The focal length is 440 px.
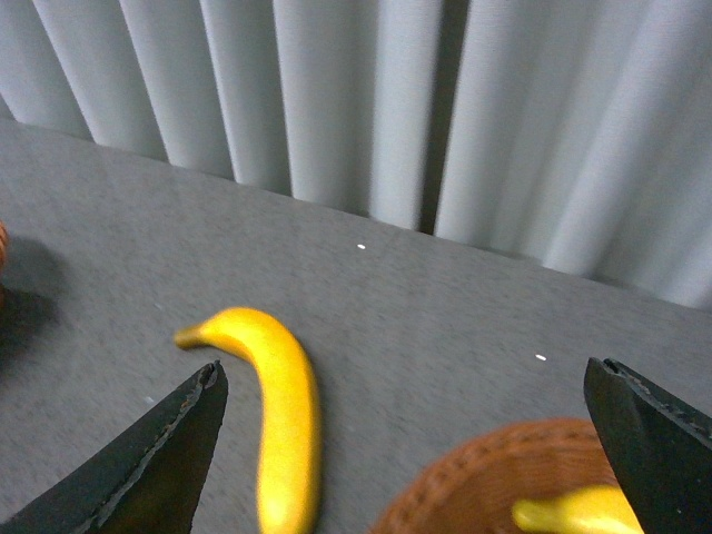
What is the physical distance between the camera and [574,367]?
0.34 metres

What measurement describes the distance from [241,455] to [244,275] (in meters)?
0.17

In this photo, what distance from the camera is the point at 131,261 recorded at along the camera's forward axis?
42.9 cm

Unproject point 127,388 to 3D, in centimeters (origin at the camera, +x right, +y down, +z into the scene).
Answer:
(-17.0, 8.6, 32.6)

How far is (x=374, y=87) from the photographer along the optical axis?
0.44 metres

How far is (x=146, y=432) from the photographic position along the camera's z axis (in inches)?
2.96

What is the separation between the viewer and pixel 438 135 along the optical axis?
1.355 ft

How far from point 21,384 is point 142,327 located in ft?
0.30

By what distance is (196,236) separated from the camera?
1.505 feet

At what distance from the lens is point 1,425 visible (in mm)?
304

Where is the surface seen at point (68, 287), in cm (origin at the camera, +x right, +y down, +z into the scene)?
(-26.5, 1.4, 40.3)

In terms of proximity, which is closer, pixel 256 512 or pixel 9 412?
pixel 256 512

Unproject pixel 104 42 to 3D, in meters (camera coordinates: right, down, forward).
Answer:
(-0.290, -0.263, 0.503)

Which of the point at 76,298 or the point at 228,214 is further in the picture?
the point at 228,214

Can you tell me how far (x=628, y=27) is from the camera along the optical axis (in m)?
0.31

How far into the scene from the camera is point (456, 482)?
216mm

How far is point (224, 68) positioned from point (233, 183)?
0.13 metres

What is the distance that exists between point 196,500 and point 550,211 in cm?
41.5

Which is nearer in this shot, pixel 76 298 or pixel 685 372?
pixel 685 372

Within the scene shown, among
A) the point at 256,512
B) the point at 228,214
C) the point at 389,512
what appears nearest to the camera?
the point at 389,512

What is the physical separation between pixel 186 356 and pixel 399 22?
0.32 meters

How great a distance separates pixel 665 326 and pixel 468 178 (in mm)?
213

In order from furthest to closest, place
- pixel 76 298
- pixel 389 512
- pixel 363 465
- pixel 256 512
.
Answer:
pixel 76 298 → pixel 363 465 → pixel 256 512 → pixel 389 512
